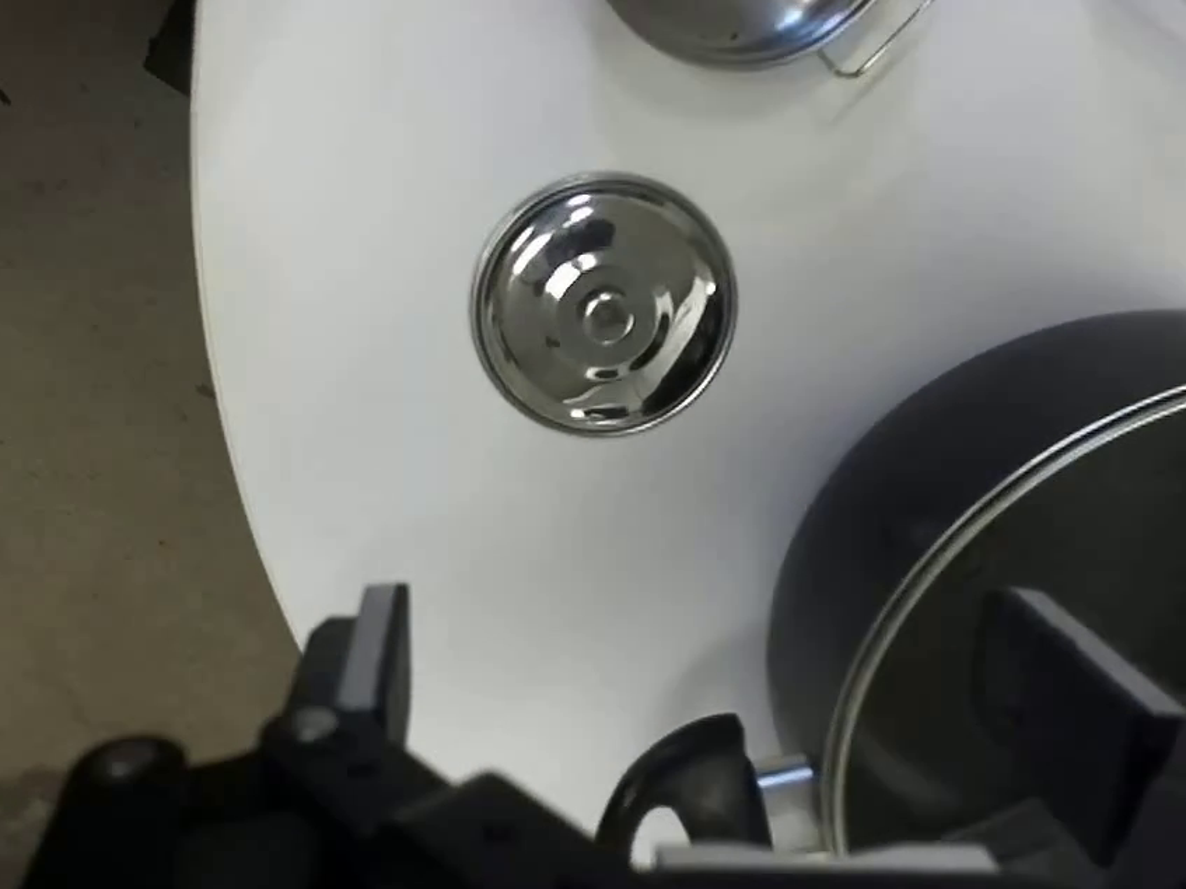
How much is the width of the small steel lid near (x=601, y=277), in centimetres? approx. 9.4 centimetres
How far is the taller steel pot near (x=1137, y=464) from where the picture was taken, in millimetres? approx. 350 millimetres
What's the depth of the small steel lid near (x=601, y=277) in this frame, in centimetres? approx. 36.5 centimetres
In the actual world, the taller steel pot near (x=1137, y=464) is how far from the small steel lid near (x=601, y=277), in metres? approx. 0.193 metres
